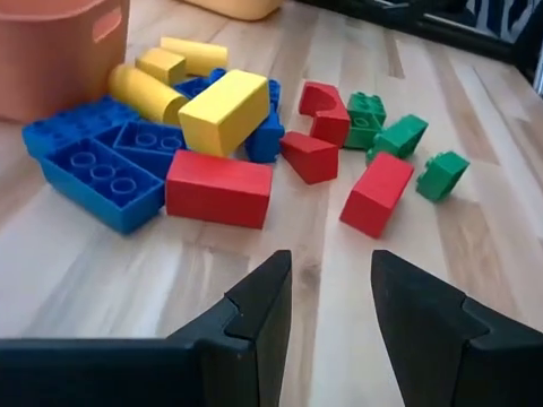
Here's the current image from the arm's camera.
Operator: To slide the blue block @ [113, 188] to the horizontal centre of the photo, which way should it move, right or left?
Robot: Right.
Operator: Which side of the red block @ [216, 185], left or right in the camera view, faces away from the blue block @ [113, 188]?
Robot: Right.
